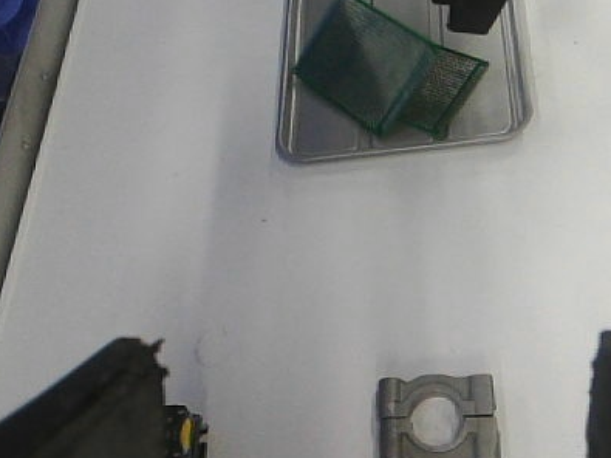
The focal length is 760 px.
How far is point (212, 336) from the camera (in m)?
0.388
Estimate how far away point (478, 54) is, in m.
0.451
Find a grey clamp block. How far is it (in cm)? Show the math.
Pixel: (475, 444)
Edge pixels: (380, 423), (495, 419)
Span in pixels = sqrt((495 - 380)^2 + (423 - 419)^2) = 115 px
Actual span ≈ 5.1 cm
Distance from the camera = focal length * actual span / span in pixels = 760 * 5.1 / 115 = 33.7 cm
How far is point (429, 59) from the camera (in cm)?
45.3
